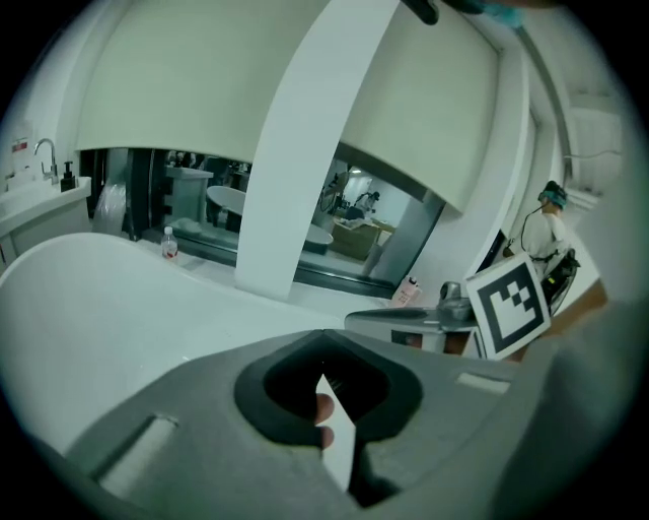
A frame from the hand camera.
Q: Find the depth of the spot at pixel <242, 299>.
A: 454 millimeters
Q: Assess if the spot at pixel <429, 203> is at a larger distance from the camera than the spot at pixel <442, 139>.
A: yep
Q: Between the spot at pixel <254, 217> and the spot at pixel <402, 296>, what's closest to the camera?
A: the spot at pixel <254, 217>
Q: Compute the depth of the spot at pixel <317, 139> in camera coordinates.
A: 365 millimeters
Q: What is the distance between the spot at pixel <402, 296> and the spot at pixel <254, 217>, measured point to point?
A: 768 millimeters
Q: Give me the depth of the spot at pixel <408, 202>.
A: 1027 millimeters
